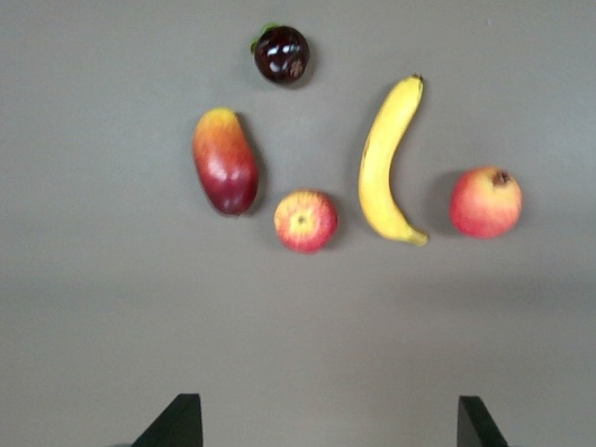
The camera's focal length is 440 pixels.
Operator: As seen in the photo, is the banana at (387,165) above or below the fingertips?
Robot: In the photo, the banana at (387,165) is above the fingertips.
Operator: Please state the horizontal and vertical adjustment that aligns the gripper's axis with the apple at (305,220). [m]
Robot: Move 0.047 m left and 0.071 m up.
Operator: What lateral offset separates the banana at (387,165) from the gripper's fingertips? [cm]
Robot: 4.4 cm right, more or less.
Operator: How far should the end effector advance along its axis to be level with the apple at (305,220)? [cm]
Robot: 32.1 cm ahead.
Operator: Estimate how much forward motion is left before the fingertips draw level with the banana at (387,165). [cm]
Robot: Roughly 33.9 cm.
